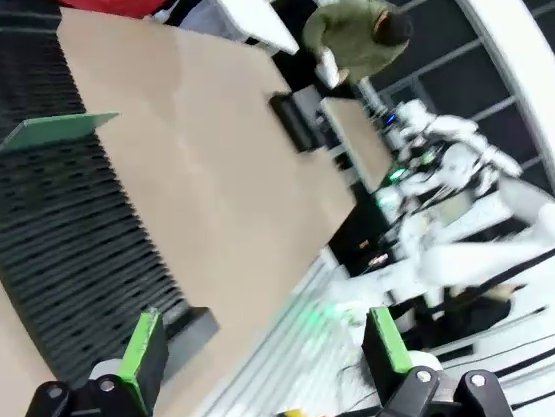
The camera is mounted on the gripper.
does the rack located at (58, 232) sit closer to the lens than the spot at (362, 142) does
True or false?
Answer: true
